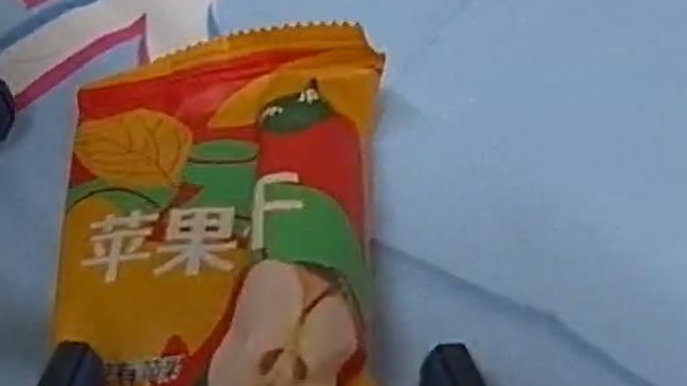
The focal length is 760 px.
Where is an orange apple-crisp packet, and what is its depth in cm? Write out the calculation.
Position in the image: (223, 270)
Endpoints: (54, 290), (372, 264)
Apparent size = √((372 - 54)² + (290 - 264)²) = 319 px
Real size ≈ 5.7 cm
Distance from the camera = focal length × real size / apparent size = 760 × 5.7 / 319 = 13.6 cm
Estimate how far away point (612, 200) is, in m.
0.136
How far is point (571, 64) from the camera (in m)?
0.152
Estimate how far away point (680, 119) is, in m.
0.140
